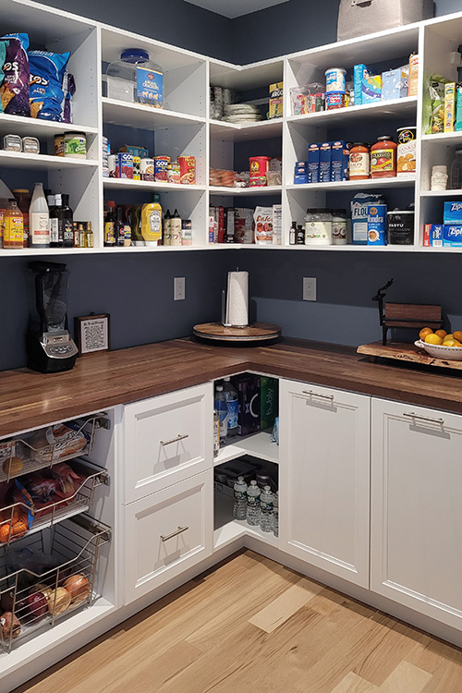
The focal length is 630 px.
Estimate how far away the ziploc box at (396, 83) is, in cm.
241.6
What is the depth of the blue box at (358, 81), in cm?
250.8
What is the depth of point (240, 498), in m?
2.891
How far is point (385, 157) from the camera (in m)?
2.477
